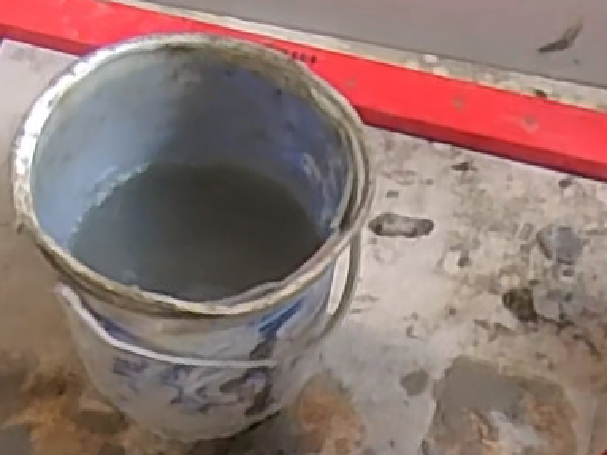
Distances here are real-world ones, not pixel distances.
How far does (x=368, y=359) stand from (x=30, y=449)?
0.23m

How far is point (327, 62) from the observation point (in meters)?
0.75

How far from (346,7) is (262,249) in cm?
23.6

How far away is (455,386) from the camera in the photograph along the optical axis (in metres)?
0.64

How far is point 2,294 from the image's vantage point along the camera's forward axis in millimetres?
654

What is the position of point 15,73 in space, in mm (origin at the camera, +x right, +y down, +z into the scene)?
(-230, -122, 758)

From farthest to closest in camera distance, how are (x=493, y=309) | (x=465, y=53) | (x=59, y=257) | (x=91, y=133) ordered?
(x=465, y=53), (x=493, y=309), (x=91, y=133), (x=59, y=257)

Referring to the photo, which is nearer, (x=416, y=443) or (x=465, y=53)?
(x=416, y=443)

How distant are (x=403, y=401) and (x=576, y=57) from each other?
323mm

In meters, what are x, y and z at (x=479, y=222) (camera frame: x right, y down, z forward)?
(0.131, -0.004, 0.718)

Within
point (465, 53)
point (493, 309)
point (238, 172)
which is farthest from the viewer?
point (465, 53)

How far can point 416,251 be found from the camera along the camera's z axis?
0.70 meters

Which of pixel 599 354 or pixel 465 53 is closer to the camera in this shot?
pixel 599 354

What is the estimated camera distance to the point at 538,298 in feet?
2.20

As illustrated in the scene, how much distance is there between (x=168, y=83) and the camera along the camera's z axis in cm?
54.8

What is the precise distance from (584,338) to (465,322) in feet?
0.27

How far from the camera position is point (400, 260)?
2.293 ft

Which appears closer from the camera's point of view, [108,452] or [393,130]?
[108,452]

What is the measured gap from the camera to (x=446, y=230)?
711 mm

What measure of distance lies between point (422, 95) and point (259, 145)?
0.19 meters

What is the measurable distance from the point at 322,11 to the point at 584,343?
0.33 metres

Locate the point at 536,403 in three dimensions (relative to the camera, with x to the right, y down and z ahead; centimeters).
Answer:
(15.4, 11.6, 63.9)

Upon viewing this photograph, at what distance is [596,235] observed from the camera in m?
0.72
